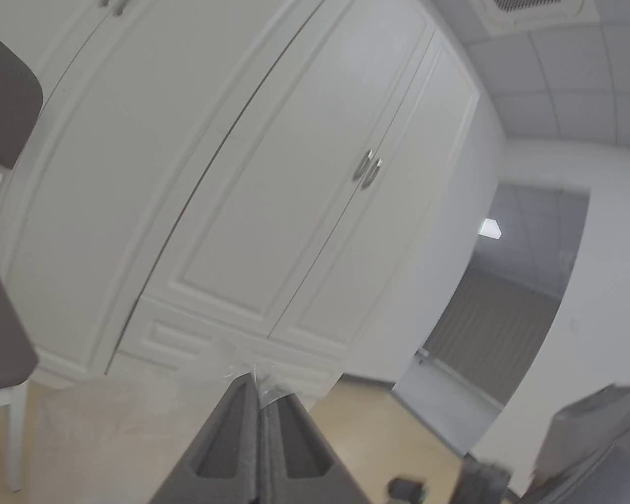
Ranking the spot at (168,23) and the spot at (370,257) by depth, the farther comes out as the spot at (370,257).
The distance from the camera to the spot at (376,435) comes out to 140 cm.
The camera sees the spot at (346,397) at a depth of 174 cm.
